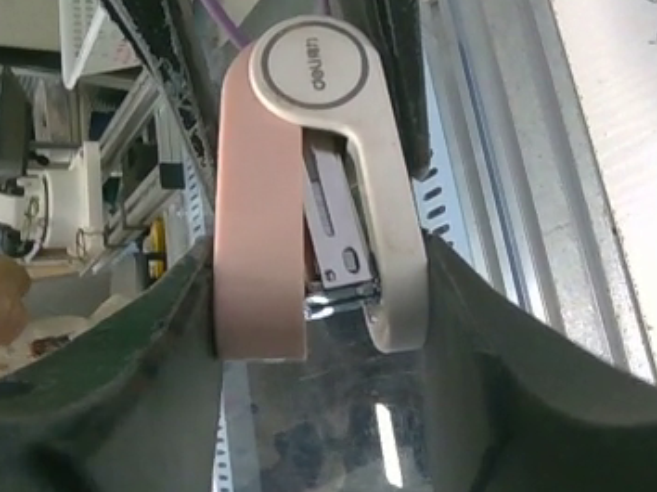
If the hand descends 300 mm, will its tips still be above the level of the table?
No.
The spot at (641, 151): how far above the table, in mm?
About 0 mm.
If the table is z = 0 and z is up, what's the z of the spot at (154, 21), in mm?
About 219 mm.
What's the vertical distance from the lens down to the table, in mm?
About 259 mm.
